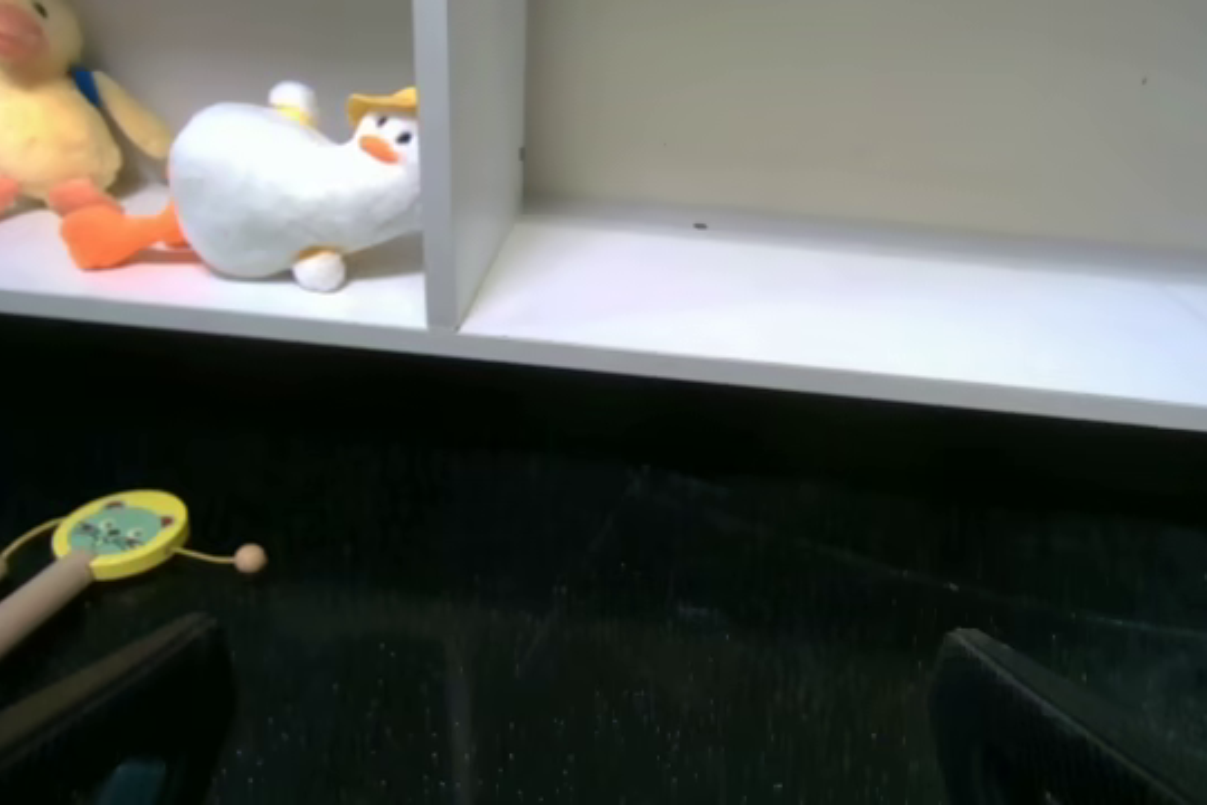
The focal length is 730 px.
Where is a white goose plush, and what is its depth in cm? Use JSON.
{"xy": [289, 200], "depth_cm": 32.1}
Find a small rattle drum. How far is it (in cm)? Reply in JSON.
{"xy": [121, 535], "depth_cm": 30.5}
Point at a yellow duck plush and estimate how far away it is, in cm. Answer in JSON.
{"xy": [36, 101], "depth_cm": 37.7}
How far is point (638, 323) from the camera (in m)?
0.330
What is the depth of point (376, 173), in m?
0.325
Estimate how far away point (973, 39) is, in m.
0.402
